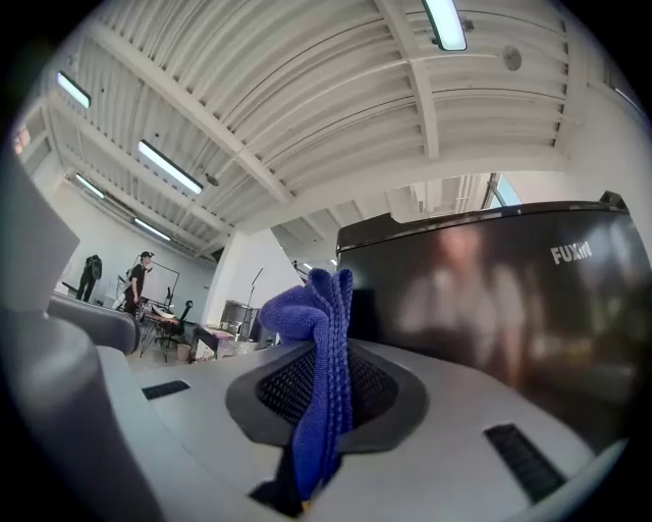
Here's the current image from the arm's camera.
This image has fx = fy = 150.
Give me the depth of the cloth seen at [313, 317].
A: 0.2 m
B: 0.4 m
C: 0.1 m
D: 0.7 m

C

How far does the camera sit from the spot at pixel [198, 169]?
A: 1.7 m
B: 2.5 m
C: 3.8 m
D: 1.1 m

A

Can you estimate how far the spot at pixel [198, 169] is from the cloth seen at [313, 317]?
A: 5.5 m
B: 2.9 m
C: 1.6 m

B

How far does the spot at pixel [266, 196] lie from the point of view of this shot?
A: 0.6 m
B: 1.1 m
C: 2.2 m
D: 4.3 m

C

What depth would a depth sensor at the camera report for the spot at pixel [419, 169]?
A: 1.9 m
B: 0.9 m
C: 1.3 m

C

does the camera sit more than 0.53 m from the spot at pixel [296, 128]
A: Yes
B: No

A

